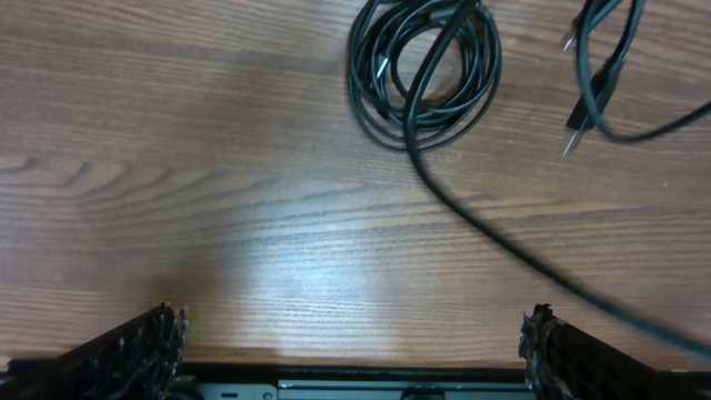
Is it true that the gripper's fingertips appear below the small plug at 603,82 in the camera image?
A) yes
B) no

A

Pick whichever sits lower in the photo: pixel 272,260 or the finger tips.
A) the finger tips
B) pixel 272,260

A

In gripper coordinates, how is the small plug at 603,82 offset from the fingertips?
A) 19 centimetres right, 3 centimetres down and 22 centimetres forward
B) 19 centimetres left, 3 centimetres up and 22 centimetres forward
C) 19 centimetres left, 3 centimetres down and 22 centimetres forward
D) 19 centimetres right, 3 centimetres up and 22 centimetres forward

D

